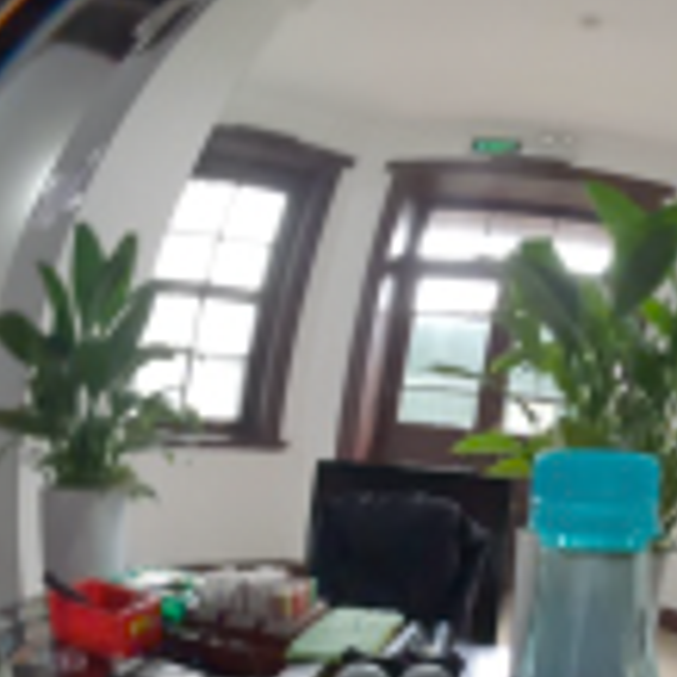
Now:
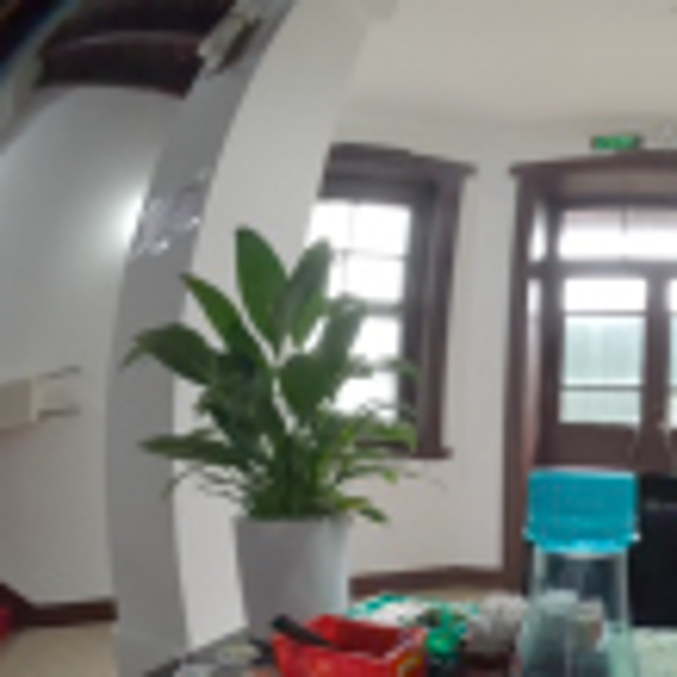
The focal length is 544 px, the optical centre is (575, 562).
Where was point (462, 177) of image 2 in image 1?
[340, 168]
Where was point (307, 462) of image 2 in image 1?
[98, 439]
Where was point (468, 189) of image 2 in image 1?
[343, 181]
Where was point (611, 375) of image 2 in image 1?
[452, 377]
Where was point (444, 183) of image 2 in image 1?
[321, 173]
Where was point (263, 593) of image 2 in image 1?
[54, 559]
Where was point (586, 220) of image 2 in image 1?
[452, 221]
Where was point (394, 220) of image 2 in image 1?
[270, 206]
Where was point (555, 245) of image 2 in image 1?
[417, 243]
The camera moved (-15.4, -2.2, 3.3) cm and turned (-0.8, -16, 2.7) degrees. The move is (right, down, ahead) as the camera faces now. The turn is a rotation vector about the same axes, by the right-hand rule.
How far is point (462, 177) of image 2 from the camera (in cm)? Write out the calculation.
In image 1: (340, 168)
Lens distortion: too large to triangulate
Estimated depth: about 300.1 cm
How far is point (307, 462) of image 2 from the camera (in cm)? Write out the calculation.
In image 1: (98, 439)
Lens distortion: too large to triangulate
Estimated depth: about 58.8 cm
